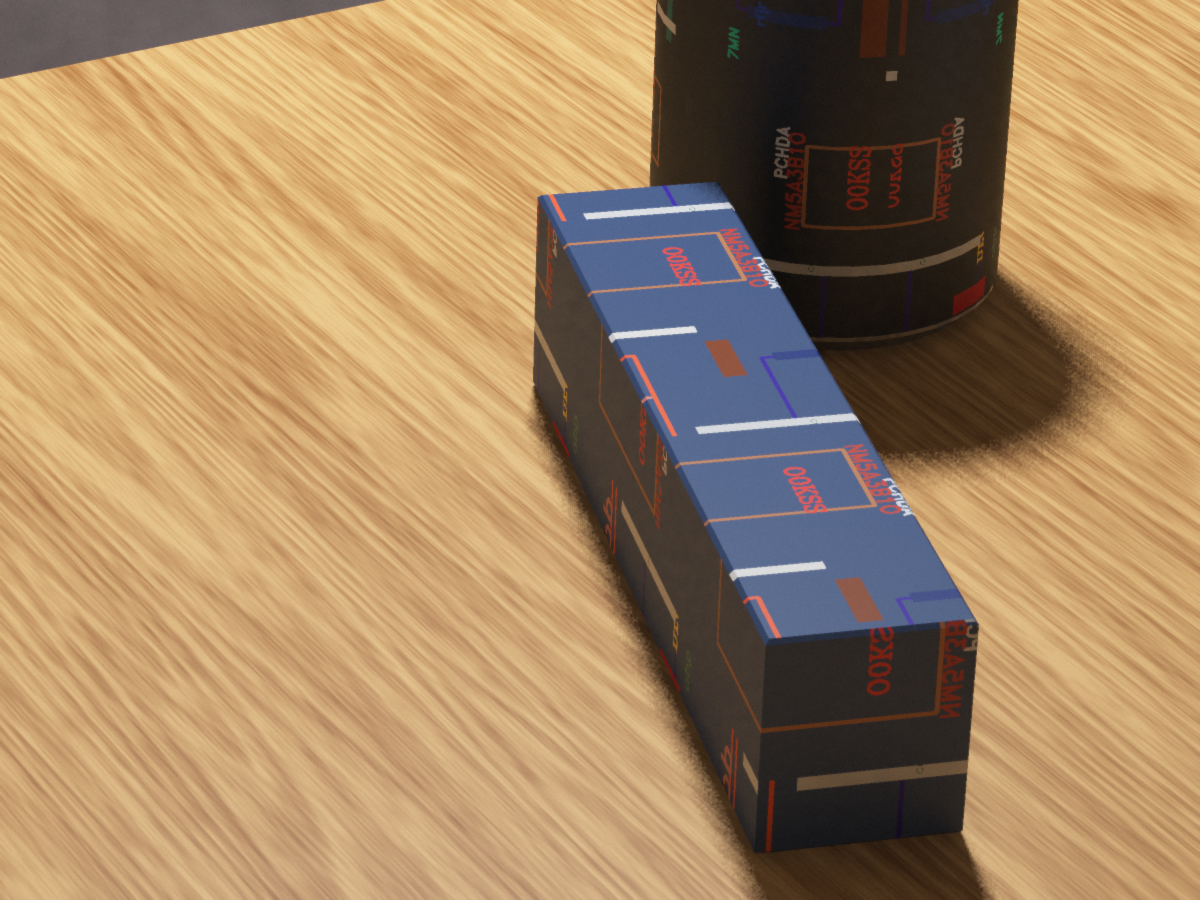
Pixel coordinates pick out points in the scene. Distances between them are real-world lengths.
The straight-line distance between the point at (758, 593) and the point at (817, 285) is 7 in.
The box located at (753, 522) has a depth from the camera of 32 in.
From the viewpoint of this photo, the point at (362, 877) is 31 in away.
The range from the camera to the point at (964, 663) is 31 in.
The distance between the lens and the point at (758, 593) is 31 in.
